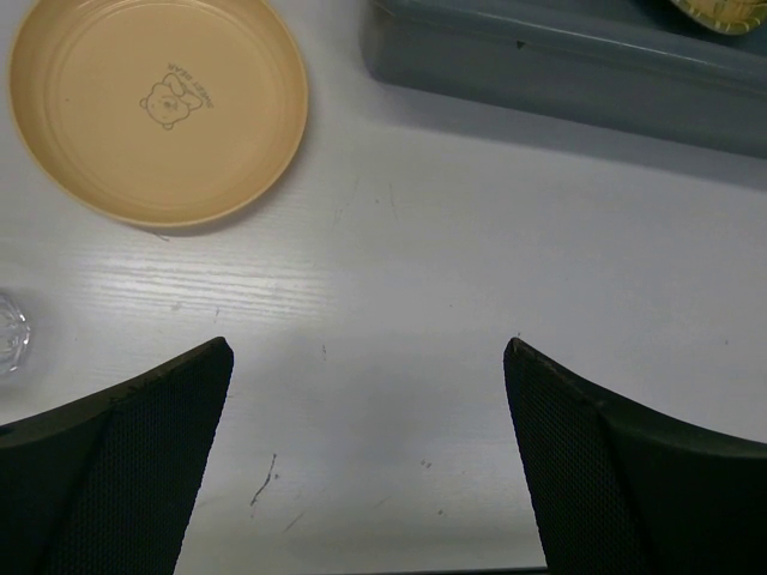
[request] How far away is the plate seen at 161,108 from the hand's fingertips, in cm? Digits only.
[reply] 29.1
[request] How far is the dark grey plastic bin seen at 624,65 from where the fingertips are, in cm? Digits only.
[reply] 26.7
